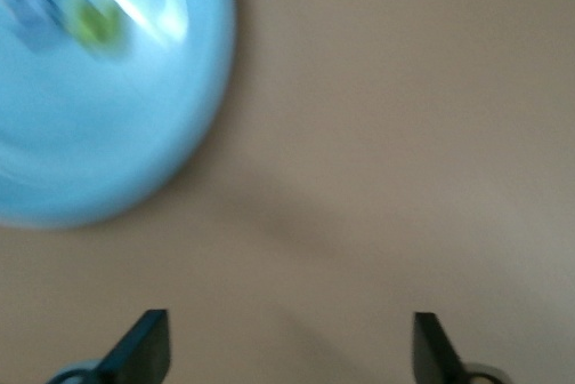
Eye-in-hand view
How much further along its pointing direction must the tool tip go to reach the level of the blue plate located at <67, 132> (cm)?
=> 7.5cm from the fingertips.
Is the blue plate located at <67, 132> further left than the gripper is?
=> yes
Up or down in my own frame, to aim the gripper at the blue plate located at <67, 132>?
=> Go up.
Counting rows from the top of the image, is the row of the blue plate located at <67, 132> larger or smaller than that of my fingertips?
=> The row number is smaller for the blue plate located at <67, 132>.
